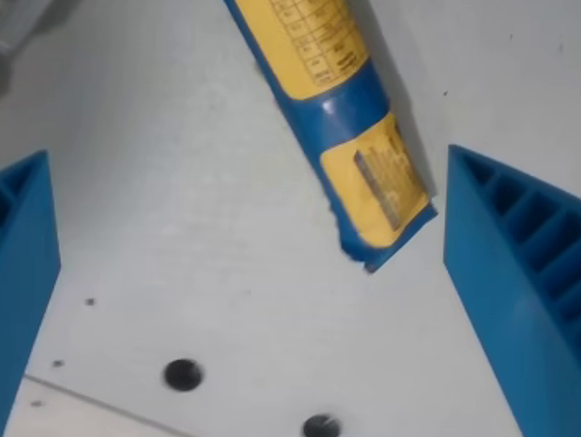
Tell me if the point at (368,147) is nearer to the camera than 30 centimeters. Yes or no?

No

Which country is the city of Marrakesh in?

Marrakesh is in Morocco.

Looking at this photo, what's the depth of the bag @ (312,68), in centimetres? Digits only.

34.4

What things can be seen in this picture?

There is a blue and yellow package with printed labels, two blue gripper fingers, and part of a grey object in the top left corner.

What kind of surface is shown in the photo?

It is a smooth, light grey surface with a few dark round holes in it.

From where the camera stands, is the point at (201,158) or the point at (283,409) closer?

point at (201,158)

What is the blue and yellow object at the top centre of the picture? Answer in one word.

Package

